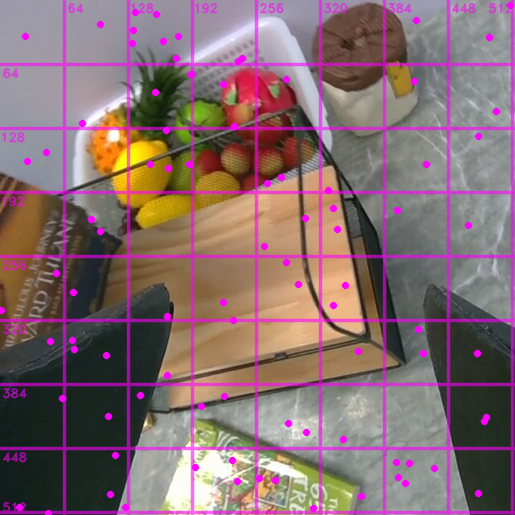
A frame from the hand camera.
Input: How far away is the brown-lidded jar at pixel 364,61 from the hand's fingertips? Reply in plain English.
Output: roughly 413 mm
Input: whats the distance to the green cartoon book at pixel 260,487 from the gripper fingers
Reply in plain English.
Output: roughly 387 mm
